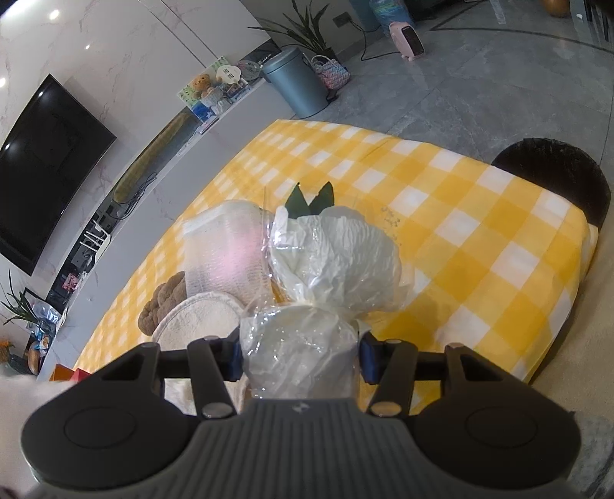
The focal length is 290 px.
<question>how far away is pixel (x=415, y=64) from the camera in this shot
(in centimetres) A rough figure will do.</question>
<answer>Roughly 120 cm</answer>
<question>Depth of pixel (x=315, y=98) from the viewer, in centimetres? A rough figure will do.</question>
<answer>Roughly 139 cm</answer>
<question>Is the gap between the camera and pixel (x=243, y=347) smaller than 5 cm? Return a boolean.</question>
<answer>False</answer>
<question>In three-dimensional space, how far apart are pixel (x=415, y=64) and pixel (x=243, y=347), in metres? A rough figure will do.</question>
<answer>Roughly 1.65 m</answer>
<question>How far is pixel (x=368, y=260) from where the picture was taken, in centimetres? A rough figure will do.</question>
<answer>Roughly 11 cm</answer>
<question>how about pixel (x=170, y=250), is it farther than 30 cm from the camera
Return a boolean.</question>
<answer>True</answer>
